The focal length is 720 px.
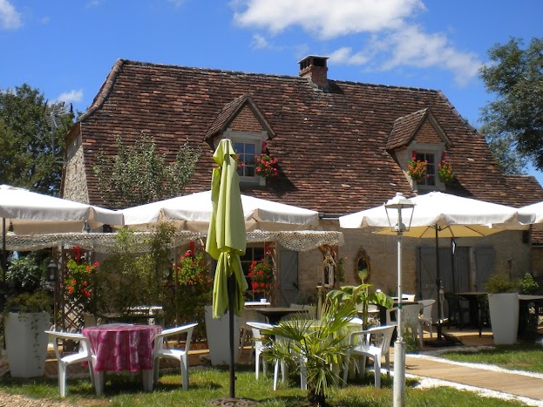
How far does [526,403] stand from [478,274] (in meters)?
11.4

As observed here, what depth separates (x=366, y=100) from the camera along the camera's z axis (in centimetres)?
2119

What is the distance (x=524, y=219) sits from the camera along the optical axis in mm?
12244

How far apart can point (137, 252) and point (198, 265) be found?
1.00 m

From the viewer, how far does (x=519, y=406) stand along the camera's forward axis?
724 cm

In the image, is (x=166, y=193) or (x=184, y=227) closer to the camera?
(x=184, y=227)

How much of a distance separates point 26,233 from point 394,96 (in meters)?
12.4

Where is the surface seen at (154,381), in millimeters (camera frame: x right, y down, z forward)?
(-1452, 2208, 8891)

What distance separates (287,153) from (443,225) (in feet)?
20.6

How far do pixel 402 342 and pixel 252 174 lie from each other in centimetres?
1117

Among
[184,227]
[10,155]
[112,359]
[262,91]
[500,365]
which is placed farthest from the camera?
[10,155]

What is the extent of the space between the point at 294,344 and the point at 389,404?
1.14m

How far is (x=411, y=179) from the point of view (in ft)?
61.1

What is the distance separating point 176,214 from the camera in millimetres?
10895

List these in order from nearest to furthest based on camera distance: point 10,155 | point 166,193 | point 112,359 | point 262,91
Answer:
point 112,359 < point 166,193 < point 262,91 < point 10,155

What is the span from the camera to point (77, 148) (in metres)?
17.4

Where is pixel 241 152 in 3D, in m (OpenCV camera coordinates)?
(-0.73, -1.27, 17.65)

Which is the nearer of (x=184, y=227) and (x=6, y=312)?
(x=6, y=312)

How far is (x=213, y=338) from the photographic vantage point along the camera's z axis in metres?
10.5

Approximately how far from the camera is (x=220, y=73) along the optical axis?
1984 cm

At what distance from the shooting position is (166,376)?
9.53 m

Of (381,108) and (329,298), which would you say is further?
(381,108)

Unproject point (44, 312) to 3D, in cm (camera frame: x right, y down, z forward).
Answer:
(-305, 147, 958)
